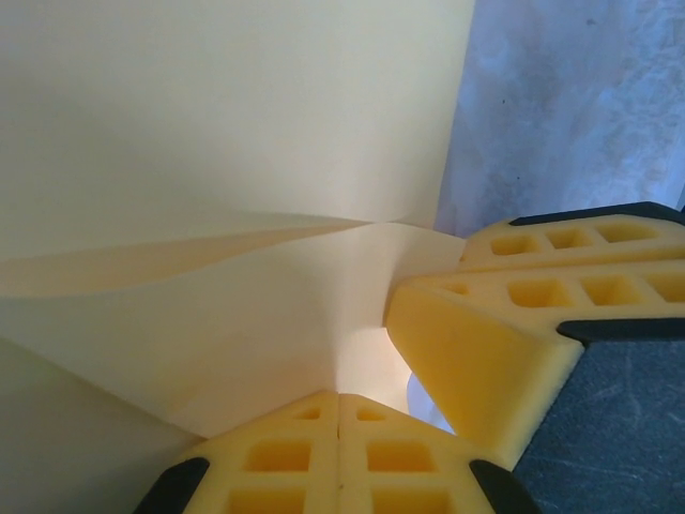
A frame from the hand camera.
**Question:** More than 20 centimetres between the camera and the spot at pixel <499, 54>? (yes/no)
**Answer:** No

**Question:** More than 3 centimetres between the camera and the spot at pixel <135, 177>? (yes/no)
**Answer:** Yes

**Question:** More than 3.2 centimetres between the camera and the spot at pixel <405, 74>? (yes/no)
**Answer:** Yes

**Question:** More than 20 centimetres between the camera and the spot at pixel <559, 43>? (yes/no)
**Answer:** No

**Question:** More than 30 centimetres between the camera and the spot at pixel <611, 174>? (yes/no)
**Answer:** No

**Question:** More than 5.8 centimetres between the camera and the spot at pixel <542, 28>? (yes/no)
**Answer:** Yes

